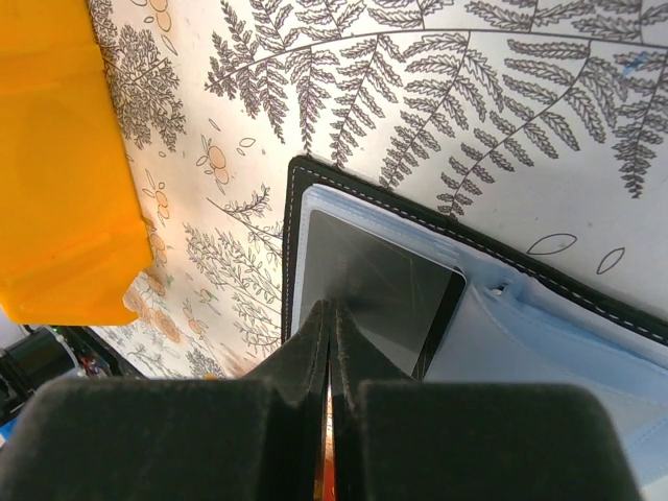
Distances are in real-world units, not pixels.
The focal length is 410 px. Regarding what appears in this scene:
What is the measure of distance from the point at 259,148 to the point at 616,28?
111 millimetres

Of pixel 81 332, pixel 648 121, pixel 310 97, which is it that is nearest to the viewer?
pixel 648 121

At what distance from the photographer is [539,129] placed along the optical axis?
0.094 metres

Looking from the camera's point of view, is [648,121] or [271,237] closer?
[648,121]

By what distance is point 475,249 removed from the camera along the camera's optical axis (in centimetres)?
11.4

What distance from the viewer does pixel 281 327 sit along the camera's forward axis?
0.663ft

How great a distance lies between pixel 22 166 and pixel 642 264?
0.724 ft

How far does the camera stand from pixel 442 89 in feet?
0.338

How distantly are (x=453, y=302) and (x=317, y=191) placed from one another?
5.7 cm

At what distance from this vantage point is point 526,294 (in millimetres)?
113

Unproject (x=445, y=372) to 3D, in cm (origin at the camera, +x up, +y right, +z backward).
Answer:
(-4.1, 3.8, -14.1)

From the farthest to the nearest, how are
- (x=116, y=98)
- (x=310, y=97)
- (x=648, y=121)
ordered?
(x=116, y=98) > (x=310, y=97) > (x=648, y=121)

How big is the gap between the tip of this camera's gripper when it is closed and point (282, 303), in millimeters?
47

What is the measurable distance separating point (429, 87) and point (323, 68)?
1.34 inches

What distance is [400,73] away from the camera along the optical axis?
108mm

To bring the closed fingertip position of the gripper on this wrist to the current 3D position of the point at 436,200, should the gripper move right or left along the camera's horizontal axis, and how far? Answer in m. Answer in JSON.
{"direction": "right", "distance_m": 0.031}

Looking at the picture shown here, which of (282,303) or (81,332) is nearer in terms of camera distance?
(282,303)

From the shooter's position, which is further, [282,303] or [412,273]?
[282,303]

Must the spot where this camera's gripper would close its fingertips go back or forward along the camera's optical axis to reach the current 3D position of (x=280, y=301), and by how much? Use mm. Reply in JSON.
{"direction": "forward", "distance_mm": 42}

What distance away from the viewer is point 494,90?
9.6 centimetres

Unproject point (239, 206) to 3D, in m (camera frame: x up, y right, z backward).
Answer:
(0.021, -0.041, -0.176)

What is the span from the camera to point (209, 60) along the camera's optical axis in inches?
5.75

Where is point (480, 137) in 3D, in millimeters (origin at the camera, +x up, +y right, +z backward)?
(30, 37, -103)

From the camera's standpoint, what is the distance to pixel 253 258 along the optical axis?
189 millimetres

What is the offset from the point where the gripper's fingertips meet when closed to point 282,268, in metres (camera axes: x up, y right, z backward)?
(0.014, -0.021, -0.028)

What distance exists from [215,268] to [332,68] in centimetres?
12.9

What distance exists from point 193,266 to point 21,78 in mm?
111
